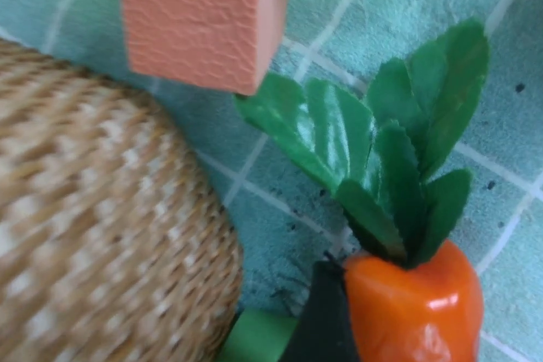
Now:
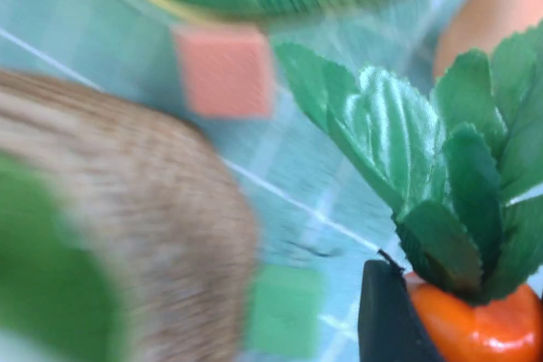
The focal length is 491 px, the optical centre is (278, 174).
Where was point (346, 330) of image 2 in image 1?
out of view
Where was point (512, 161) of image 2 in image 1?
moved
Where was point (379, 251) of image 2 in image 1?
hidden
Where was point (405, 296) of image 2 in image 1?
on the gripper
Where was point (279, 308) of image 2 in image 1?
out of view
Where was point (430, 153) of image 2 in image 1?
moved
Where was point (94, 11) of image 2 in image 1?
out of view
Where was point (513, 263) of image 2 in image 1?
on the gripper
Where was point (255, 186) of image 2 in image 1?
[240, 195]
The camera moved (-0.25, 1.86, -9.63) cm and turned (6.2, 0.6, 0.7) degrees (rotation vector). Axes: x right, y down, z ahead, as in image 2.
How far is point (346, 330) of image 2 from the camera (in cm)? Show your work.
Same point in image 1: out of view, so can't triangulate
Depth by eye ≈ 26.6 cm
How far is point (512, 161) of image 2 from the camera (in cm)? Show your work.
Same point in image 1: it moved, so can't triangulate
Depth by eye ≈ 9.6 cm
